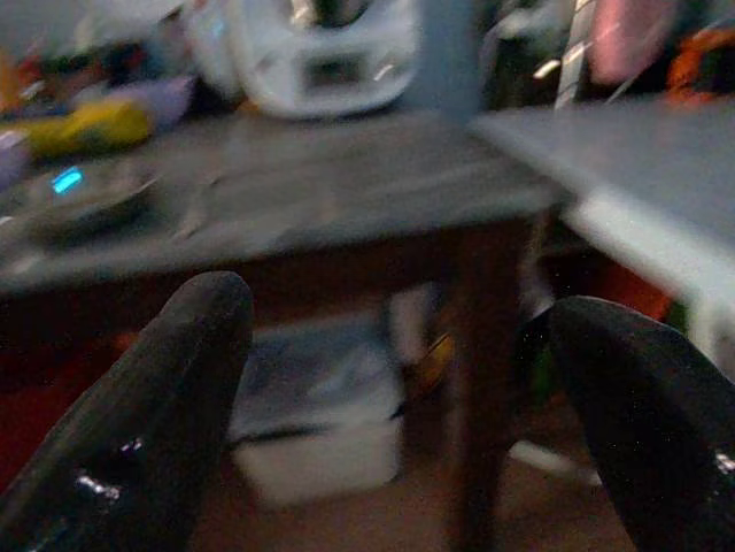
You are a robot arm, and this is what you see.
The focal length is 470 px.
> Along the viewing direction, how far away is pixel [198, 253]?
36.5 centimeters
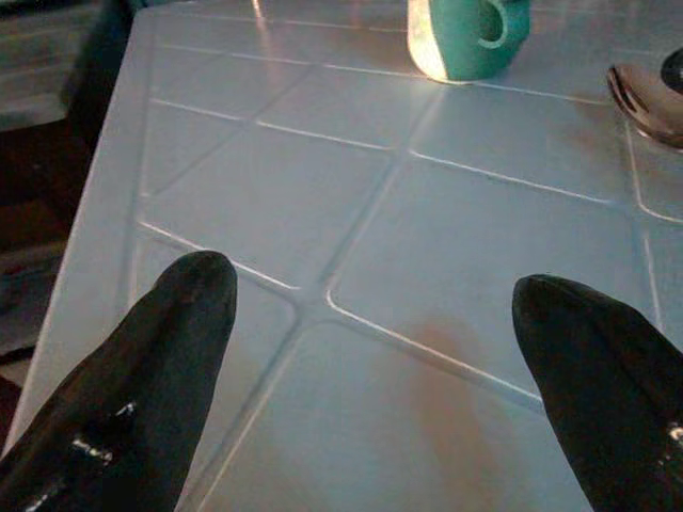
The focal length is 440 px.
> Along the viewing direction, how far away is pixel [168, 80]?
35.1 centimeters
